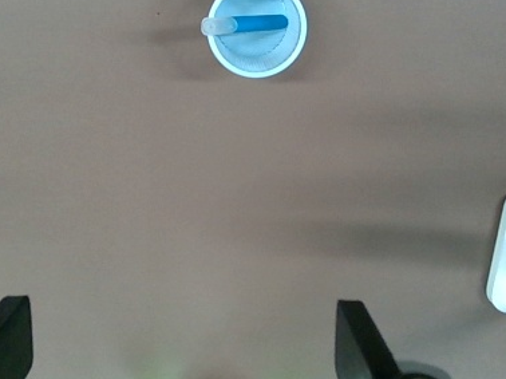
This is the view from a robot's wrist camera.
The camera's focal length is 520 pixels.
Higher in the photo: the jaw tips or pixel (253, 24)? Pixel (253, 24)
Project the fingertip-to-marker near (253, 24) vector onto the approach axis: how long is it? 355 mm
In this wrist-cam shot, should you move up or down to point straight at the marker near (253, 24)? Up
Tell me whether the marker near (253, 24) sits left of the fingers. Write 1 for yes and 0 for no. 0
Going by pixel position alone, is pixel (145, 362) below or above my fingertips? Below
